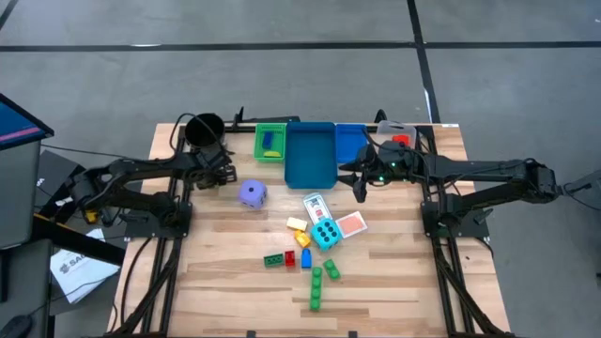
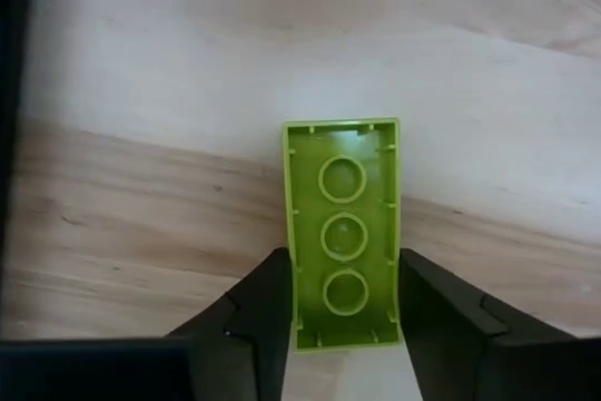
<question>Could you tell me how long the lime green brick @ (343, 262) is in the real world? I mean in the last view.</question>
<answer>6.1 centimetres</answer>
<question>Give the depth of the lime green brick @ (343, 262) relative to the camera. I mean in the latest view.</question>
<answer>10.1 centimetres</answer>
